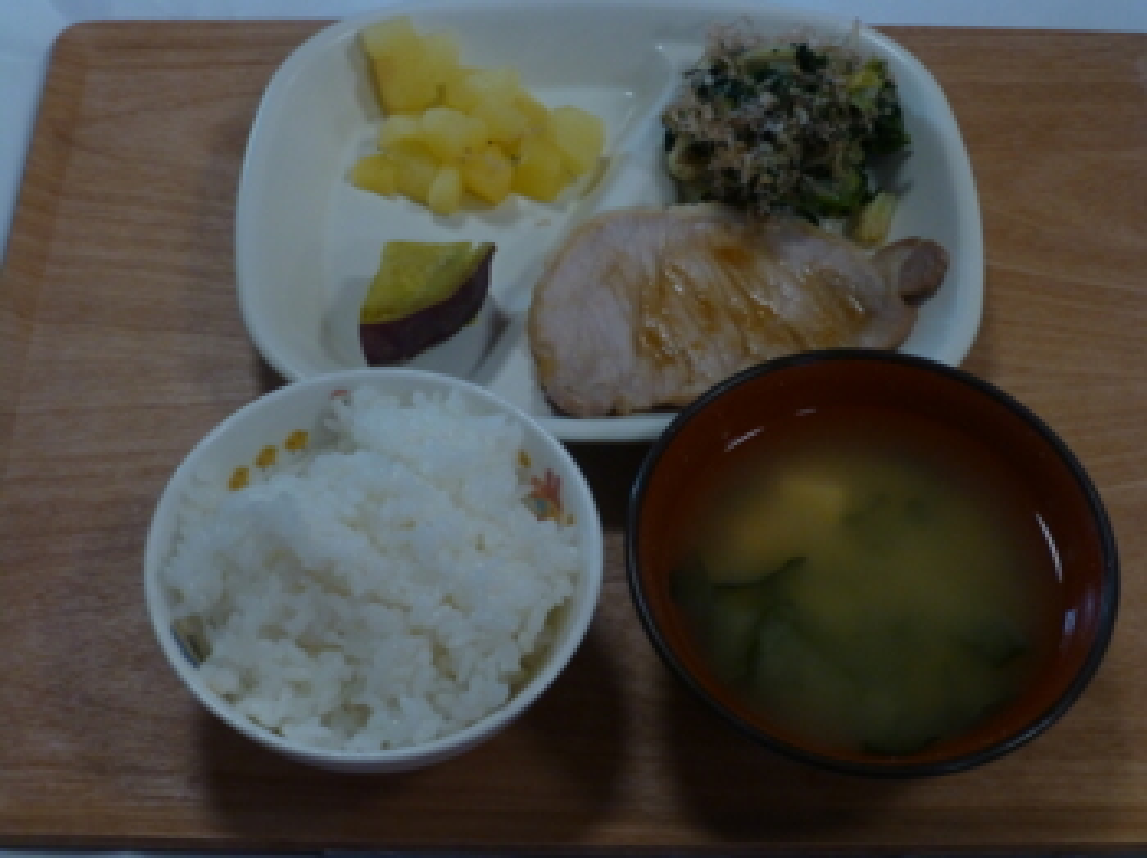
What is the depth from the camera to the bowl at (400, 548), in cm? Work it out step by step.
Edges: (143, 571), (602, 571)
Actual span across the line of sight ~ 12.1 cm
Apparent span = 602 - 143 = 459 px
Focal length ~ 1920 px
Distance = focal length * actual span / apparent span = 1920 * 12.1 / 459 = 50.6 cm
